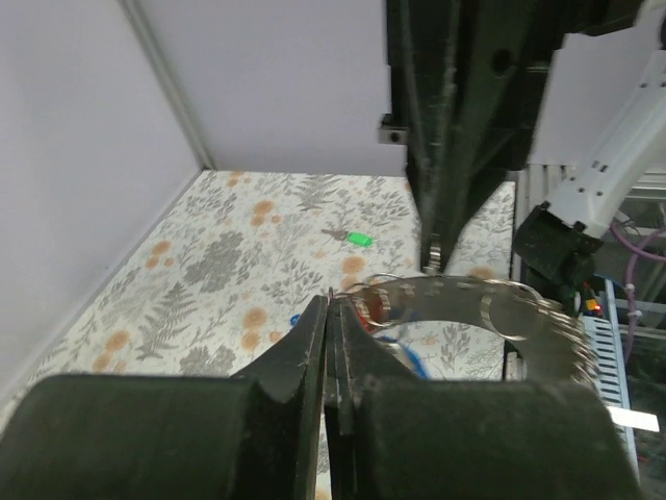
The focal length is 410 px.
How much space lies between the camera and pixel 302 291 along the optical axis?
0.661 meters

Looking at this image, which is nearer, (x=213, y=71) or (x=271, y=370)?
(x=271, y=370)

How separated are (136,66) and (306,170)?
0.409 metres

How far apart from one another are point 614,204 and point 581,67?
12.65 inches

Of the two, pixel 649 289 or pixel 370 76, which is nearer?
pixel 649 289

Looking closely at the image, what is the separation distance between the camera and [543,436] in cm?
3.0

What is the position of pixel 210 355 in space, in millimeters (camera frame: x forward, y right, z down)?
(608, -188, 151)

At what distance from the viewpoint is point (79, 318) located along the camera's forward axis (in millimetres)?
720

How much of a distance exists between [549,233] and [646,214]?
13.00 inches

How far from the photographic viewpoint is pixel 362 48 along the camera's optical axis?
0.709m

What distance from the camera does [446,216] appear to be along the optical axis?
15.3cm

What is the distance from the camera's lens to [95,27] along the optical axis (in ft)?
2.386

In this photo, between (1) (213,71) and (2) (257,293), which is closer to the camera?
(2) (257,293)

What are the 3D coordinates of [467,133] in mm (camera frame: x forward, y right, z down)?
(152, 50, -46)

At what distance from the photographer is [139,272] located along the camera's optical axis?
2.541ft

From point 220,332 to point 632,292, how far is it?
1.936 ft

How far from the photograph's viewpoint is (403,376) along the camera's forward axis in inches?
2.99

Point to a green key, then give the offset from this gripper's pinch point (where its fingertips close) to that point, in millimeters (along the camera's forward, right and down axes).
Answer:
(360,239), offset (568, 48, -47)
